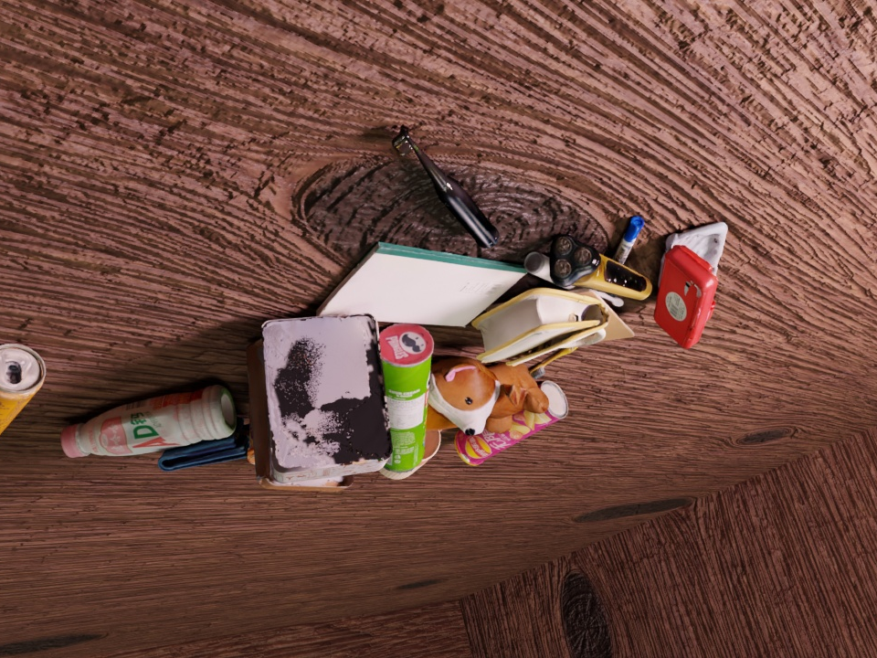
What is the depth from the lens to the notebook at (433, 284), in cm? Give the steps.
Edges: (318, 314), (524, 272)
True size parallel to the image plane ≈ 24.6 cm
Size in pixels = √((524 - 318)² + (314 - 272)²) = 210 px
Focal length ≈ 840 px
Distance = focal length · true size / size in pixels = 840 · 24.6 / 210 = 98.4 cm
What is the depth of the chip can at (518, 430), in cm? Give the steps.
Edges: (458, 456), (564, 392)
True size parallel to the image plane ≈ 21.2 cm
Size in pixels = √((564 - 458)² + (456 - 392)²) = 124 px
Distance = focal length · true size / size in pixels = 840 · 21.2 / 124 = 143.6 cm
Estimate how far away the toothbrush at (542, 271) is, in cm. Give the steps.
Edges: (524, 258), (624, 303)
True size parallel to the image plane ≈ 13.8 cm
Size in pixels = √((624 - 524)² + (303 - 258)²) = 110 px
Distance = focal length · true size / size in pixels = 840 · 13.8 / 110 = 105.4 cm
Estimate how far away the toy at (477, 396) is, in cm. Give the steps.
Edges: (428, 392), (548, 405)
True size parallel to the image plane ≈ 17.3 cm
Size in pixels = √((548 - 428)² + (405 - 392)²) = 121 px
Distance = focal length · true size / size in pixels = 840 · 17.3 / 121 = 120.1 cm
